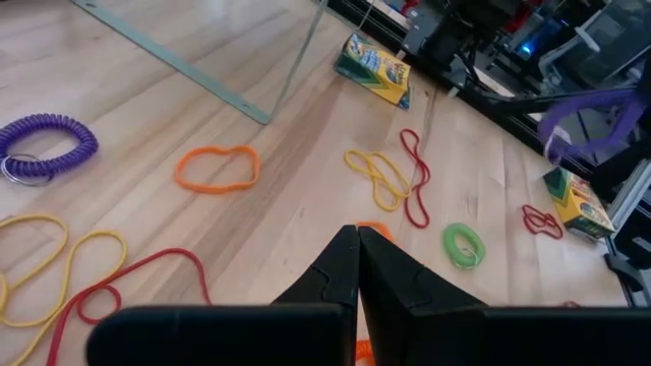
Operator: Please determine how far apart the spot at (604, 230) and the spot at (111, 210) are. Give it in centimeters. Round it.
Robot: 59 centimetres
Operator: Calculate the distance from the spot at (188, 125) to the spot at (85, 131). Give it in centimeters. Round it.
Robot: 7 centimetres
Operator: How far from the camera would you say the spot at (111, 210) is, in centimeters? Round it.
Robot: 21 centimetres
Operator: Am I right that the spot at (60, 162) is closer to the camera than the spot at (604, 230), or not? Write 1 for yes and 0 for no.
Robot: 1
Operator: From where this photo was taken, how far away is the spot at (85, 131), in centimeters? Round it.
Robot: 23 centimetres
